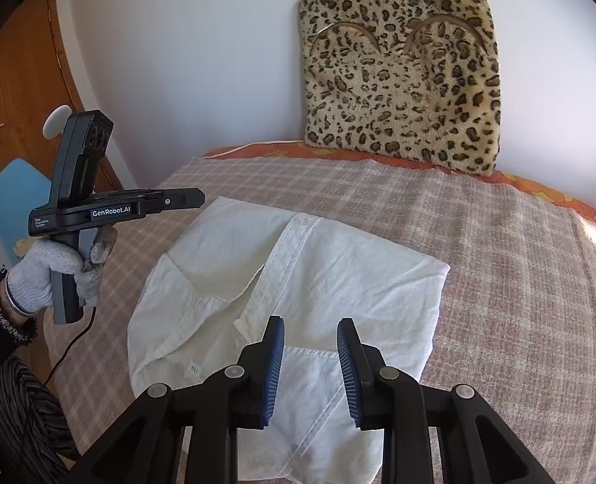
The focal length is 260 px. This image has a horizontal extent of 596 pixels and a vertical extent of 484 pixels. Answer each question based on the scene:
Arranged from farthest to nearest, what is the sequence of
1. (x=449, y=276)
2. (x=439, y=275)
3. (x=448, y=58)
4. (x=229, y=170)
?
(x=229, y=170)
(x=448, y=58)
(x=449, y=276)
(x=439, y=275)

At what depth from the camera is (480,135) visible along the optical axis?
290 millimetres

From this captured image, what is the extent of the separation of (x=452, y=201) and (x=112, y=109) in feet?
5.436

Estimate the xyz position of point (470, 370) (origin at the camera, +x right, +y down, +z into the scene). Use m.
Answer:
(0.127, 0.093, 0.140)

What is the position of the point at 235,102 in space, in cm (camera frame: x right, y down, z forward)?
(-18.1, -40.2, 64.0)

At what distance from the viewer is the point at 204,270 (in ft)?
0.740

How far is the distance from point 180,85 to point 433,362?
970 millimetres

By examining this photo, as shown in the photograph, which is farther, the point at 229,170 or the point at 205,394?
the point at 229,170

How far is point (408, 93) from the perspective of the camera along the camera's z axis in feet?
1.118

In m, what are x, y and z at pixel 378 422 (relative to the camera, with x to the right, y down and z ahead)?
(0.024, 0.054, 0.060)

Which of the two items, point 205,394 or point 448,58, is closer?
point 205,394

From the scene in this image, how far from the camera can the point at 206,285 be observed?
8.39 inches

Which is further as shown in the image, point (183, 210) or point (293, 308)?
point (183, 210)

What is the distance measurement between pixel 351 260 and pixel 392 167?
0.783ft

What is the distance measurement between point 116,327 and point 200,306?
16.1 cm

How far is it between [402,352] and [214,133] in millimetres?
845

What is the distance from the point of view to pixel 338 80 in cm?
39.4

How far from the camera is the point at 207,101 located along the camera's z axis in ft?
2.253

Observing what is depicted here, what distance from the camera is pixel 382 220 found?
0.918 ft

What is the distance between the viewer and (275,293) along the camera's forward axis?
18.8cm

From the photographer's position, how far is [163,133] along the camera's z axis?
936 mm

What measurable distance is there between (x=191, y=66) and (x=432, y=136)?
0.725 metres

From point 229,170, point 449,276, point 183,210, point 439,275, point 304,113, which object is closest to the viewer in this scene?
point 439,275
